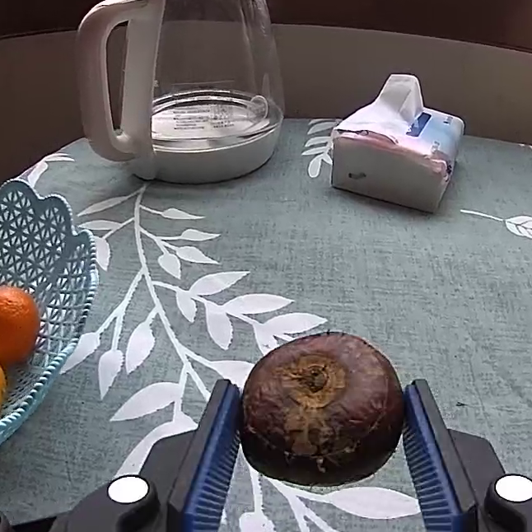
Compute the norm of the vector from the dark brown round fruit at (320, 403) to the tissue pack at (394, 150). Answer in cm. roughly 30.7 cm
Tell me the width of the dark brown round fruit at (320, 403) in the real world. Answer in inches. roughly 1.5 in
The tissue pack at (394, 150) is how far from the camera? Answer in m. roughly 0.387 m
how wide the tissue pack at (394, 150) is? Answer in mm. roughly 99 mm
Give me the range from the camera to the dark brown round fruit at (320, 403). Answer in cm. roughly 11.2 cm
